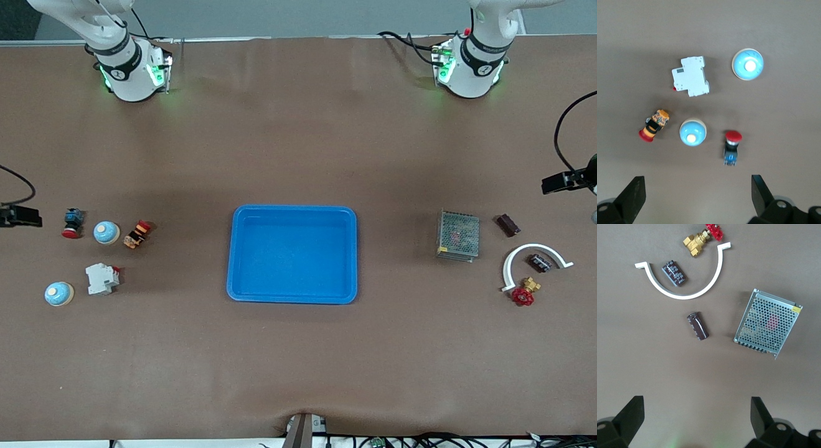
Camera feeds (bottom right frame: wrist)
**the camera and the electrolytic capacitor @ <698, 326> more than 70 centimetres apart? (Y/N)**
N.

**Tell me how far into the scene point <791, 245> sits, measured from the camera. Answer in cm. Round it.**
About 36 centimetres.

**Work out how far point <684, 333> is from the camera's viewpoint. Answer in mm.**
About 440 millimetres.

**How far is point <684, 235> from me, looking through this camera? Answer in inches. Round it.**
About 15 inches.

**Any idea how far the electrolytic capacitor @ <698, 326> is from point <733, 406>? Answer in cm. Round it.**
About 26 centimetres.

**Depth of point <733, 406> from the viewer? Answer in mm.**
About 508 millimetres.

